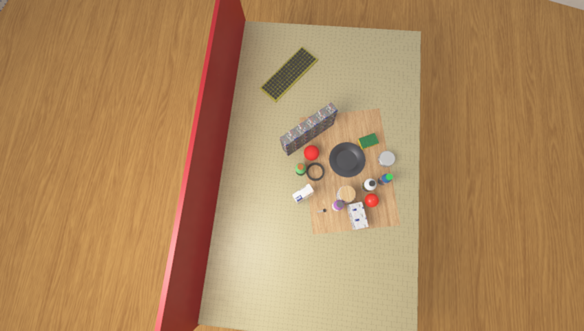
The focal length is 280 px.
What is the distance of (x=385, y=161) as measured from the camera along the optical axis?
4.714 feet

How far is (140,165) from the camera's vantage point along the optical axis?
2.292 meters

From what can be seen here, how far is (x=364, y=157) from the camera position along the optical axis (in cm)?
146.5

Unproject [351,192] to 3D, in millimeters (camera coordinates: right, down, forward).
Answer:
(286, 127, 1325)

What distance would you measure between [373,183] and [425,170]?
1074 millimetres

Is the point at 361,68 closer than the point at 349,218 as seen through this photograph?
No

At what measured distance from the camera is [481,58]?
2.351 meters

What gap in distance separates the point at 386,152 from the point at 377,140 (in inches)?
3.17

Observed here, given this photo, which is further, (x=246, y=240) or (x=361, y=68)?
(x=361, y=68)

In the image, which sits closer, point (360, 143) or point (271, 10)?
point (360, 143)

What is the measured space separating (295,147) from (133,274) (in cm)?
168.3

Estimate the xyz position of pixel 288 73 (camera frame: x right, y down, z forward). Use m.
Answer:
(-0.018, -0.528, 1.587)

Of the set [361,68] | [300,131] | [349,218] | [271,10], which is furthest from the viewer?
[271,10]

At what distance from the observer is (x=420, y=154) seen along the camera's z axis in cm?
220.5

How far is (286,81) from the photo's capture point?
1575 mm

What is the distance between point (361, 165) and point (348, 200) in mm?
240

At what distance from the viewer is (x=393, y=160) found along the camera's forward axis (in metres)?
1.436

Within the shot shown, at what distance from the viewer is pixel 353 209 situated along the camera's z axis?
135.8 cm

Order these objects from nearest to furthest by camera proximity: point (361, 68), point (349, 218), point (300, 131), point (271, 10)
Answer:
point (300, 131)
point (349, 218)
point (361, 68)
point (271, 10)

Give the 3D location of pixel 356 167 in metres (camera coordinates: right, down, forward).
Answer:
(0.341, 0.009, 1.465)

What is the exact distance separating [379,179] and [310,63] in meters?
0.766

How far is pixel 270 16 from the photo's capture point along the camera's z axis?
2.527 m

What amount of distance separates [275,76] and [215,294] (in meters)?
1.207
